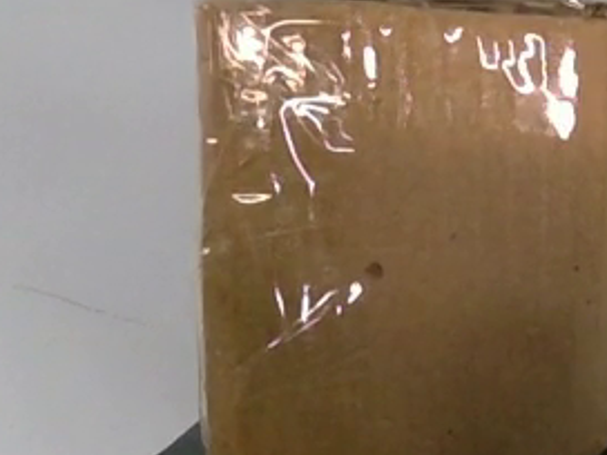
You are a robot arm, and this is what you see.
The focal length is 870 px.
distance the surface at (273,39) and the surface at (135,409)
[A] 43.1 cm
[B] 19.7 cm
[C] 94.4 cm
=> B
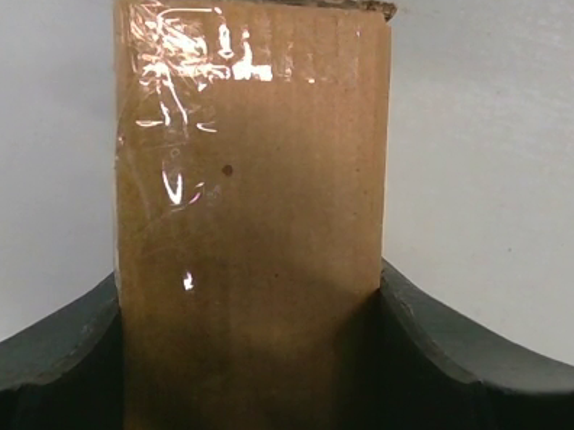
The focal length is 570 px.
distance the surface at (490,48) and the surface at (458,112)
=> 2.2 cm
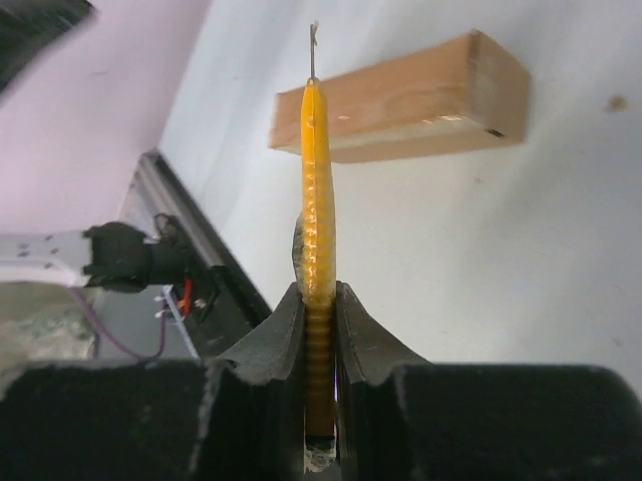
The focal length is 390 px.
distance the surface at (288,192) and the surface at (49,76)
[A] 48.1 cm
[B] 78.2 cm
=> A
